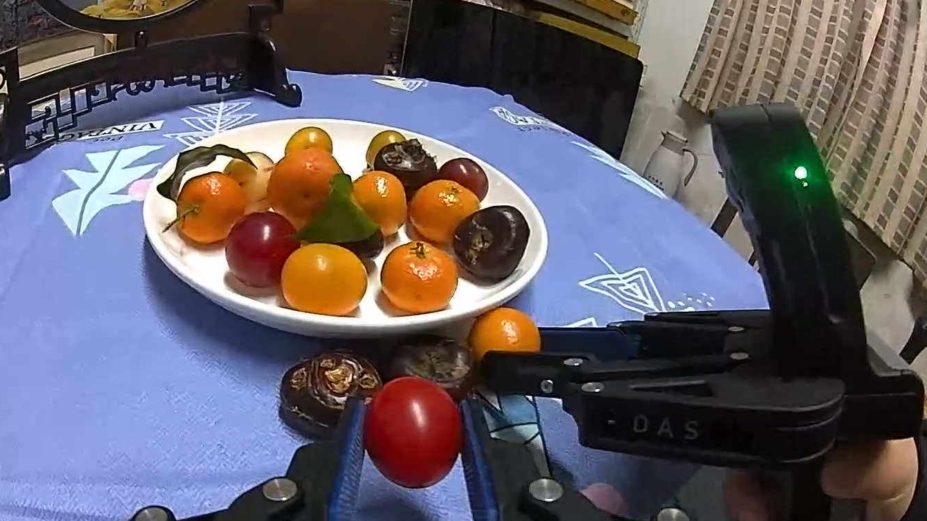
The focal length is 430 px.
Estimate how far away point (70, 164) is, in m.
0.30
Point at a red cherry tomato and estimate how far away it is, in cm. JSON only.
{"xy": [414, 430], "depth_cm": 10.6}
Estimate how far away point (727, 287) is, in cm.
33.2
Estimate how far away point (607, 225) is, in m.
0.38
